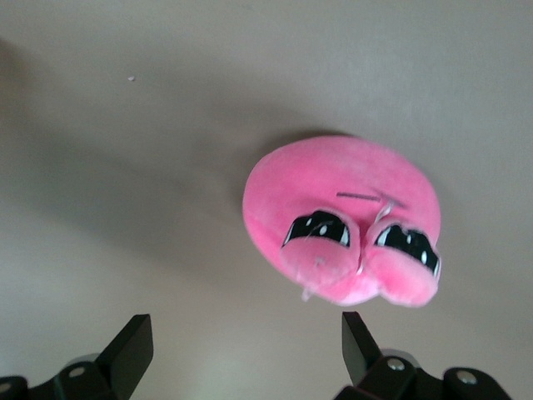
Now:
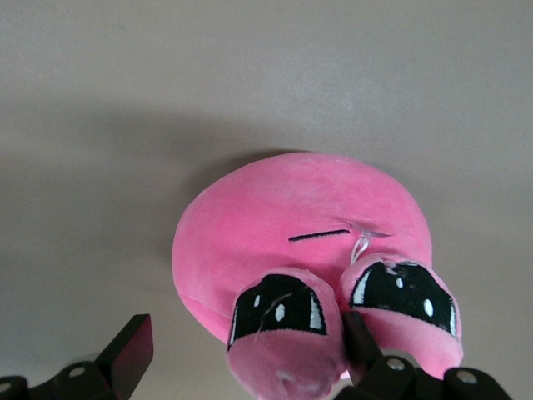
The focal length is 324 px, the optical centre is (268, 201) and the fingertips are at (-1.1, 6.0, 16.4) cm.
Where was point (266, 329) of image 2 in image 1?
[313, 235]
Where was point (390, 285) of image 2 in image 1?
[402, 239]
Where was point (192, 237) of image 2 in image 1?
[267, 177]
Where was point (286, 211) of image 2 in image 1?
[340, 175]
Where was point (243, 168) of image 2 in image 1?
[315, 139]
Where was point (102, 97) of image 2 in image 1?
[219, 58]
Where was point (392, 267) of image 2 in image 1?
[405, 230]
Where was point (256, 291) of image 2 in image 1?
[309, 217]
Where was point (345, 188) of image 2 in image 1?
[385, 172]
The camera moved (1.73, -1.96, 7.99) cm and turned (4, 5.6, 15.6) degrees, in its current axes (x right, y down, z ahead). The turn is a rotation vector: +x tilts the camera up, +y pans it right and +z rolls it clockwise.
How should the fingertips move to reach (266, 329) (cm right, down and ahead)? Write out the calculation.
Same point in image 1: (313, 235)
Lens distortion: small
Without the rotation = (313, 235) rotated by (-4, -5.6, -15.6) degrees = (292, 248)
Disparity in y = 248 - 329 = -81 px
Pixels from centre = 248 - 201 = 47 px
Depth = (focal length · move down - pixels from centre · move ahead) / disparity = (324 · (-1.96) - 47 · 7.99) / (-81) = (-635.04 - 375.53) / (-81) = -1010.57 / (-81) = 12.5 cm
Right of the camera = (x - centre x) · depth / focal length = (266 - 268) · 12.5 / 324 = -0.1 cm
Down from the camera = (y - centre y) · depth / focal length = (329 - 201) · 12.5 / 324 = 4.9 cm
Offset = (right, down, depth) - fingertips = (-0.1, 4.9, 12.5) - (-1.1, 6.0, 16.4) = (1.0, -1.1, -3.9) cm
Between the fingers? maybe
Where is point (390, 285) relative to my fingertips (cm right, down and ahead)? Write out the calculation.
Same point in image 1: (402, 239)
Lens distortion: small
Without the rotation = (402, 239) rotated by (-4, -5.6, -15.6) degrees = (375, 228)
Disparity in y = 228 - 285 = -57 px
Pixels from centre = 228 - 201 = 27 px
Depth = (focal length · move down - pixels from centre · move ahead) / disparity = (324 · (-1.96) - 27 · 7.99) / (-57) = (-635.04 - 215.73) / (-57) = -850.77 / (-57) = 14.9 cm
Right of the camera = (x - centre x) · depth / focal length = (390 - 268) · 14.9 / 324 = 5.6 cm
Down from the camera = (y - centre y) · depth / focal length = (285 - 201) · 14.9 / 324 = 3.9 cm
Offset = (right, down, depth) - fingertips = (5.6, 3.9, 14.9) - (-1.1, 6.0, 16.4) = (6.7, -2.1, -1.5) cm
Between the fingers? no
